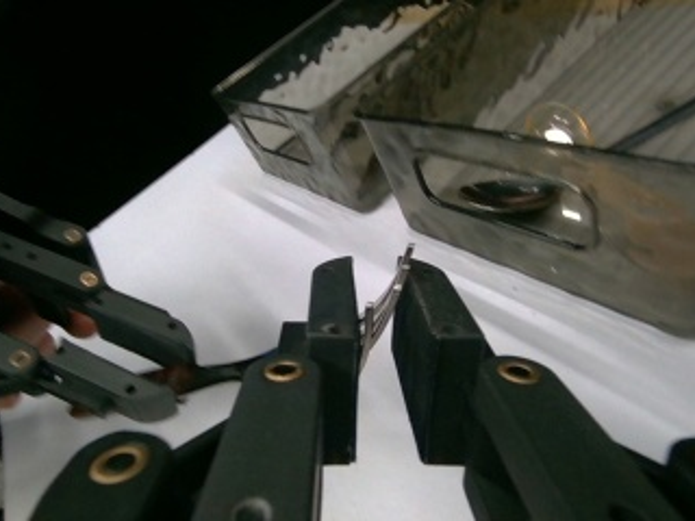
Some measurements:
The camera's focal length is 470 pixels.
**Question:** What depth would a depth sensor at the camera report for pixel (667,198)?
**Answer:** 133 millimetres

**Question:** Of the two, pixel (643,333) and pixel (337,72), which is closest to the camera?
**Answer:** pixel (643,333)

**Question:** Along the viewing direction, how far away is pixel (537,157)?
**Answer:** 158 millimetres

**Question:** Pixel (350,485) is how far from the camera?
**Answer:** 182 millimetres

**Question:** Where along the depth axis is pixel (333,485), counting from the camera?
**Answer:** 185 millimetres

